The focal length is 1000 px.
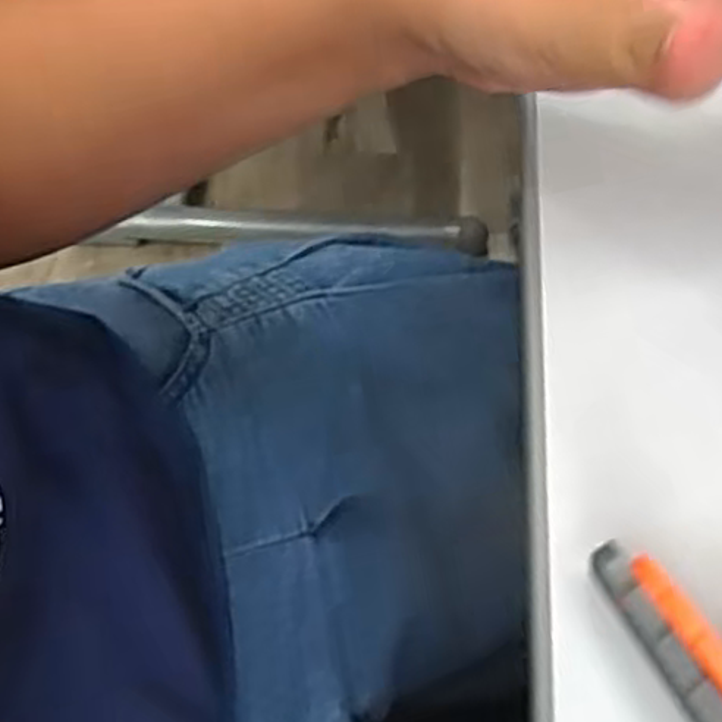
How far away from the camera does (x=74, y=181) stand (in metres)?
0.335

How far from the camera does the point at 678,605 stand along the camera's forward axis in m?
0.253

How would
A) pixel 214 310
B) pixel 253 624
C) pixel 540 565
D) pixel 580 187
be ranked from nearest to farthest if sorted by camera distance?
pixel 540 565
pixel 580 187
pixel 253 624
pixel 214 310

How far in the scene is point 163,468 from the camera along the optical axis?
0.407m

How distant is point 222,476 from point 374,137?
63.7cm

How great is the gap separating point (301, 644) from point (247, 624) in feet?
0.076

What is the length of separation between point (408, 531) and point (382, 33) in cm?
23.3

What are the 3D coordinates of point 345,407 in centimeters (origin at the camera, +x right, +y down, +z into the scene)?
(-0.6, 1.8, 46.0)

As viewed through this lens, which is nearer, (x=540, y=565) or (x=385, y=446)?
(x=540, y=565)

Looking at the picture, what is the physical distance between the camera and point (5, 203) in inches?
13.34

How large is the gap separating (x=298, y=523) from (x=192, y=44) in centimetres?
21.3

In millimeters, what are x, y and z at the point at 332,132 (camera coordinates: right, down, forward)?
(-29, -237, 1021)

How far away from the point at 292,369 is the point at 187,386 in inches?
1.86

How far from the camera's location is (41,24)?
1.047 feet

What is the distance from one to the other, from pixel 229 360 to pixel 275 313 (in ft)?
0.116

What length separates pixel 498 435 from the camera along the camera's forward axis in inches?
17.94

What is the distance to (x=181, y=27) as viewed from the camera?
0.297 m

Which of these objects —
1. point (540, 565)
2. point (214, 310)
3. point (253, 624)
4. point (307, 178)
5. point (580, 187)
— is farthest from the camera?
point (307, 178)

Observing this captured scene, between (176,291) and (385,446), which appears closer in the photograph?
(385,446)

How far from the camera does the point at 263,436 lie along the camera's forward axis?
446 mm

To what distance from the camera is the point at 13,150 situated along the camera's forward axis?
32.5cm

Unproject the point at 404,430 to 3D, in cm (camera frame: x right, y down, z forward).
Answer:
(2.0, 2.9, 45.5)

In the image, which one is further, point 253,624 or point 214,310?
point 214,310
